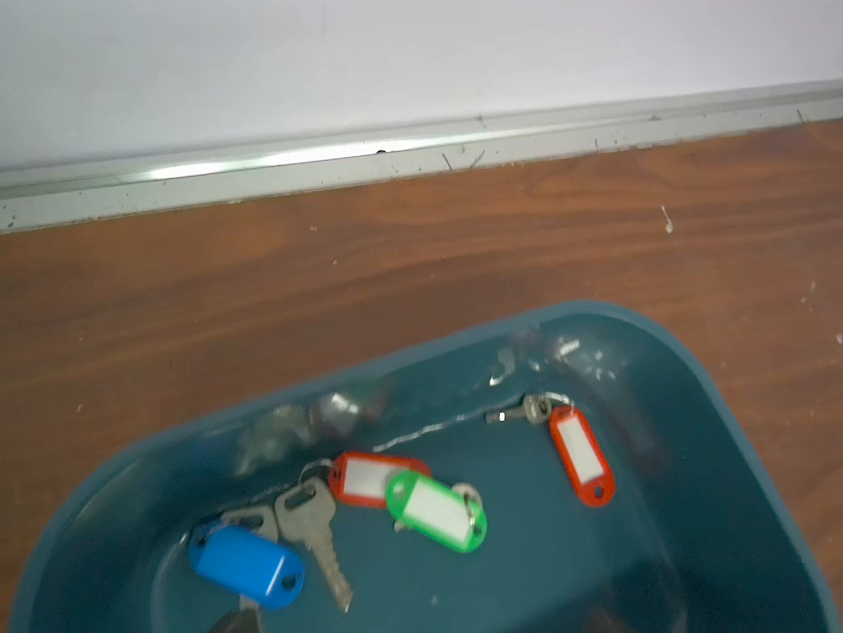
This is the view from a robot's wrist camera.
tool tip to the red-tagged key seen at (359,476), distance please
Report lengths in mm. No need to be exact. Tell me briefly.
approx 108mm
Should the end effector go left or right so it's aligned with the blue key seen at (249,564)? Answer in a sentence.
Pretty sure it's left.
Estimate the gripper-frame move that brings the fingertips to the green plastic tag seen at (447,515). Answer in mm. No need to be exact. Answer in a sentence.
It's 16mm to the right, 56mm down and 86mm forward in the gripper's frame.
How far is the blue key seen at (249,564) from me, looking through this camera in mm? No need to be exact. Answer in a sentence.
I'd say 180mm.
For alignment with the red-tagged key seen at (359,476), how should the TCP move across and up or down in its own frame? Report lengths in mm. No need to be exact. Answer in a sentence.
Aligning the claw with the red-tagged key seen at (359,476) in the end effector's frame takes 23mm to the left and 44mm down.
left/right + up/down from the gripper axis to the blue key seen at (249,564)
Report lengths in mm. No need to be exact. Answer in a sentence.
To center the blue key seen at (249,564) on the tool axis, the gripper moves 65mm to the left and 60mm down.
